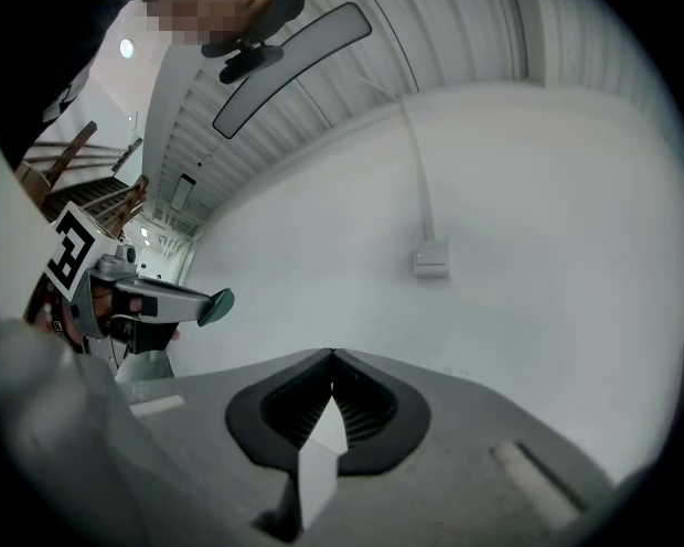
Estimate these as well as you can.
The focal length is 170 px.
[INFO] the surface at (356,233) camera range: 58.0 centimetres
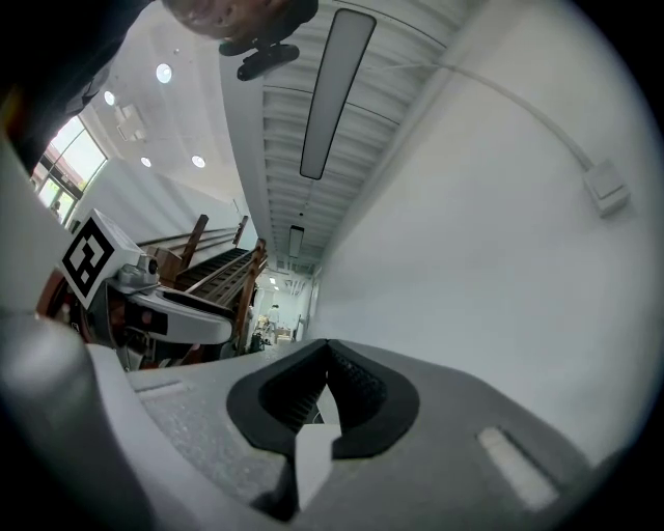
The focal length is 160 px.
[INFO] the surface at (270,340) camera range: 383.1 centimetres
